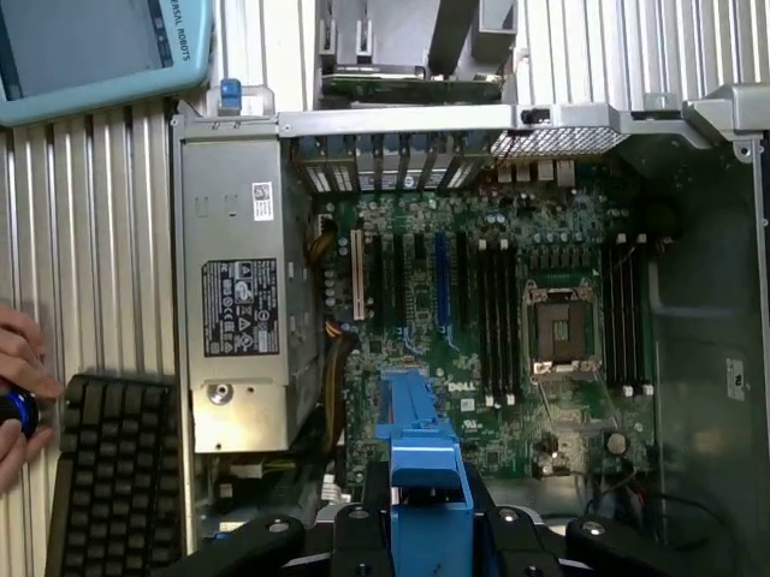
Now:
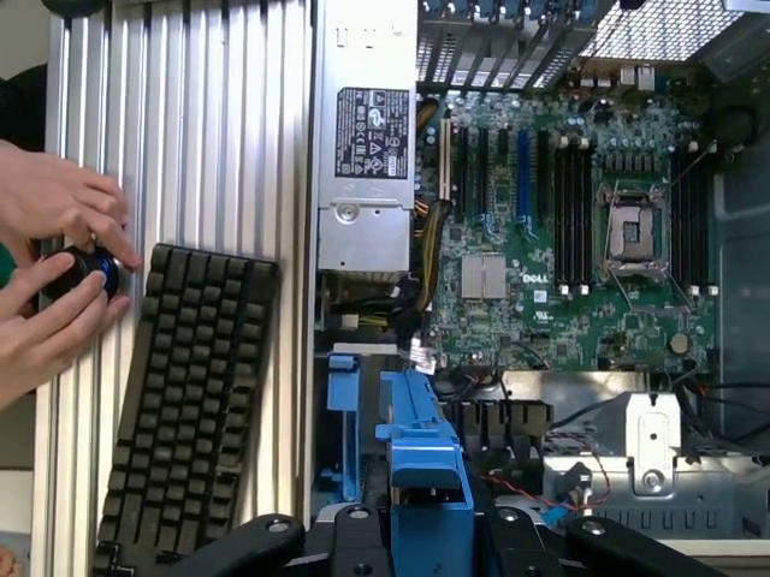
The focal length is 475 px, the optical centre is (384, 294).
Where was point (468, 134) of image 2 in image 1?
[383, 241]
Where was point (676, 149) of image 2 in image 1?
[606, 239]
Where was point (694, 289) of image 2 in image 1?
[628, 390]
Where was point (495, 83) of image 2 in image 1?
[407, 184]
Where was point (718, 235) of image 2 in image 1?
[654, 327]
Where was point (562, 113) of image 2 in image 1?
[482, 209]
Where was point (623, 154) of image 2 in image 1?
[550, 248]
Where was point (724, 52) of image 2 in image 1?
[639, 153]
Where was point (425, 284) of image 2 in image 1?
[329, 427]
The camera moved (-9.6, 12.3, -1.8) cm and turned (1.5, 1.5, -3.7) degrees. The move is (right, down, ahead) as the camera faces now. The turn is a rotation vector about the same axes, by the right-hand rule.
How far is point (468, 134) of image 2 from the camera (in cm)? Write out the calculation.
Match in image 1: (383, 241)
Lens distortion: small
Without the rotation = (383, 241) rotated by (-1.5, -1.5, 3.7) degrees = (374, 253)
Disparity in y = 253 - 134 = 119 px
Pixels from centre = 253 - 294 = -41 px
Depth = (focal length × move down - pixels from centre × move ahead) / disparity = (475 × 12.3 - (-41) × (-1.8)) / 119 = (5842.5 - 73.8) / 119 = 5768.7 / 119 = 48.5 cm
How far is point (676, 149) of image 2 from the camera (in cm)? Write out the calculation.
Match in image 1: (606, 239)
Lens distortion: small
Without the rotation = (606, 239) rotated by (-1.5, -1.5, 3.7) degrees = (593, 266)
Disparity in y = 266 - 149 = 117 px
Pixels from centre = 266 - 294 = -28 px
Depth = (focal length × move down - pixels from centre × move ahead) / disparity = (475 × 12.3 - (-28) × (-1.8)) / 117 = (5842.5 - 50.4) / 117 = 5792.1 / 117 = 49.5 cm
